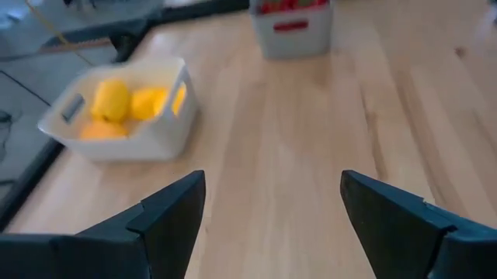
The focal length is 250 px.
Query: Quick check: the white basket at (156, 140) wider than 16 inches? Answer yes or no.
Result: No.
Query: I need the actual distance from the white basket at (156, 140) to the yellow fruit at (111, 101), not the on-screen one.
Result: Around 4.3 inches.
